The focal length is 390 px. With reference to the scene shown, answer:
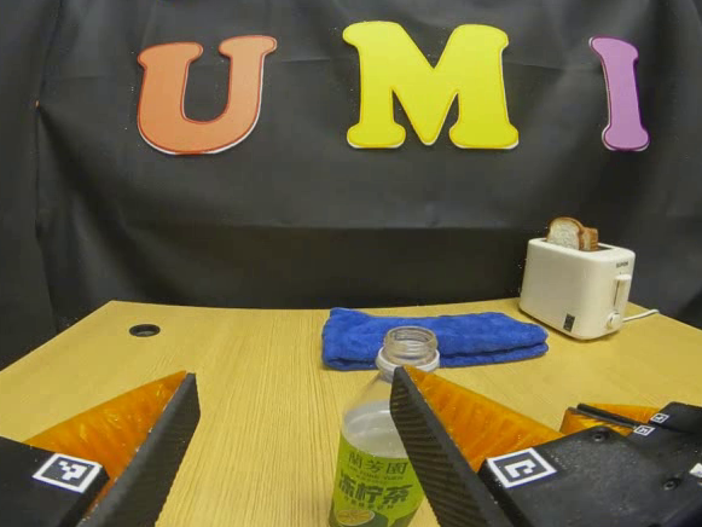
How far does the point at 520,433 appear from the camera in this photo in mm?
101

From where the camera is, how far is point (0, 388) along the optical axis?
0.30 metres

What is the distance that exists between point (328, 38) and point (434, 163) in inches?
13.67

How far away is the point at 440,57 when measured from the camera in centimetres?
63.6

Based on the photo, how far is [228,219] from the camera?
0.67 metres

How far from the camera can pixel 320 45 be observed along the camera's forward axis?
0.63 meters

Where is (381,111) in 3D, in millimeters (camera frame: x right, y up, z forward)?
(62, 309, 652)

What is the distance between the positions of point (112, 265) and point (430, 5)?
0.92 metres

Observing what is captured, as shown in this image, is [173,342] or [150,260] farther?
[150,260]

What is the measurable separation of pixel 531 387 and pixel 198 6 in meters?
0.98

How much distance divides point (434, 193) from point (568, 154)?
1.056 feet

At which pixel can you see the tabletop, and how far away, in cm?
(243, 404), 39.5 cm

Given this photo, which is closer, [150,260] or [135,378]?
[135,378]

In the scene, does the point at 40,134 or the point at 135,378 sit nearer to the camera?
the point at 135,378

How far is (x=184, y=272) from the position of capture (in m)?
0.70

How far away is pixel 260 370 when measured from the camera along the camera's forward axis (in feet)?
1.58

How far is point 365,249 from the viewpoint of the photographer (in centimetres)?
70.2

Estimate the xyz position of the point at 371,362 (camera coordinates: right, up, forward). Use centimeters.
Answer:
(3.1, -15.2, 51.1)

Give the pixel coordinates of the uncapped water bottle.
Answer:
(378, 474)
